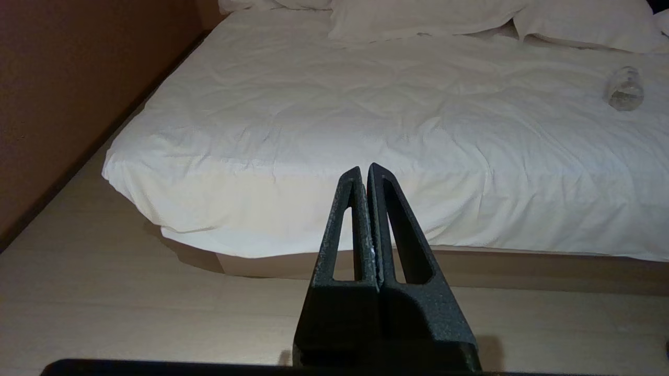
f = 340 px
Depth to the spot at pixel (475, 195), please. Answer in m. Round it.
around 0.72 meters
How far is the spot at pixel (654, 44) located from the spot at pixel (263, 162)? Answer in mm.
around 1217 millimeters
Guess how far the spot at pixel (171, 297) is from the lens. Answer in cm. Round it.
around 111 centimeters
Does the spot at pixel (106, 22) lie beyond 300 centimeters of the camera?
no
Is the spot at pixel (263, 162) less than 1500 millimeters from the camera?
yes
